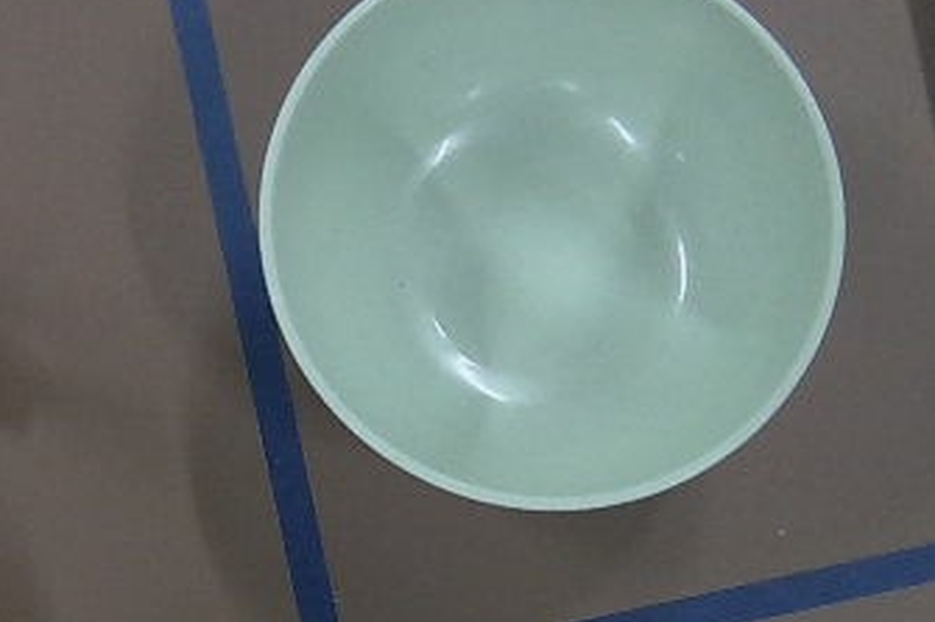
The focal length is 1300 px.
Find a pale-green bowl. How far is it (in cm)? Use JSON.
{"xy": [554, 193], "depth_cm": 34.1}
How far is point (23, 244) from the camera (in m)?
0.352
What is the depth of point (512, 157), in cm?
34.1
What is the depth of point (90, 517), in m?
0.348
